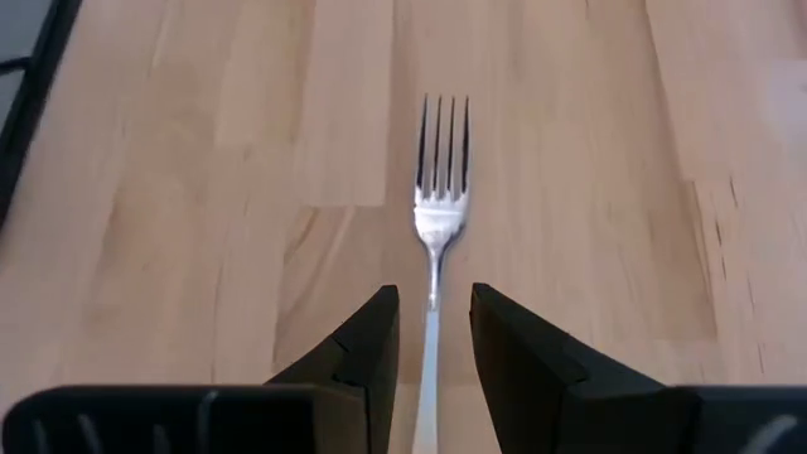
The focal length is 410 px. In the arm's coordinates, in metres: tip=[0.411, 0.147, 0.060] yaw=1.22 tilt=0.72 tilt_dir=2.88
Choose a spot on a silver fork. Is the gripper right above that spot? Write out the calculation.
Silver fork: at (441, 193)
Where the gripper would land: (439, 330)
Offset right in the picture ~ 0.003 m
Offset up in the picture ~ 0.062 m
Picture right, in the arm's axes = (cos(yaw), sin(yaw)) = (cos(1.22), sin(1.22)) = (0.344, 0.939)
Picture up, in the arm's axes = (-sin(yaw), cos(yaw)) = (-0.939, 0.344)
Move = offset right * picture right + offset up * picture up = 0.003 * (0.344, 0.939) + 0.062 * (-0.939, 0.344) = (-0.057, 0.024) m
Goal = tip + move = (0.411, 0.147) + (-0.057, 0.024) = (0.354, 0.171) m
Length of the move = sqrt((-0.057)**2 + 0.024**2) = 0.062 m
Lined up (within 0.02 m)? 0.062 >= 0.02, so no
